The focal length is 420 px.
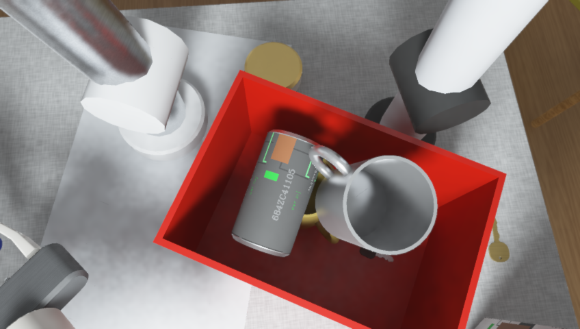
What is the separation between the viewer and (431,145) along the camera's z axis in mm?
433

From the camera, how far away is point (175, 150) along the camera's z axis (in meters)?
0.566

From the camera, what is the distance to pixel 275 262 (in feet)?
1.828

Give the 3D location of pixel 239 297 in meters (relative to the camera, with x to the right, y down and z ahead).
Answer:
(-0.067, 0.174, 0.546)

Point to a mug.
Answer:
[375, 201]

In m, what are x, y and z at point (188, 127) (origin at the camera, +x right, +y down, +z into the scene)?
(-0.140, -0.051, 0.573)

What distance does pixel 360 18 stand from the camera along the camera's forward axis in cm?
67.6

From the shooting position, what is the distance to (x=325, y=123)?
1.552ft

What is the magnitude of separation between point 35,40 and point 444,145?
64.7 cm

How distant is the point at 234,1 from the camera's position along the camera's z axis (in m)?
1.578

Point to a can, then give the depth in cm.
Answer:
(275, 64), 60.5 cm

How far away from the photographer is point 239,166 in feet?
1.945

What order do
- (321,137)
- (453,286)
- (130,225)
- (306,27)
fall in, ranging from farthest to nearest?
1. (306,27)
2. (130,225)
3. (321,137)
4. (453,286)

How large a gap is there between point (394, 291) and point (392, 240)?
0.641 ft

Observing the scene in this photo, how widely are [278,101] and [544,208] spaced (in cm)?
42.0

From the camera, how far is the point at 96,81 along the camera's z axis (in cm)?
42.9

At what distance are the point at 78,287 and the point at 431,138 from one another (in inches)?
18.32

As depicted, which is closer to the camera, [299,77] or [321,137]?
[321,137]

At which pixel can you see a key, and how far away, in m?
[498,247], 0.575 m

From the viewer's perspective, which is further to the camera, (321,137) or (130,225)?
(130,225)
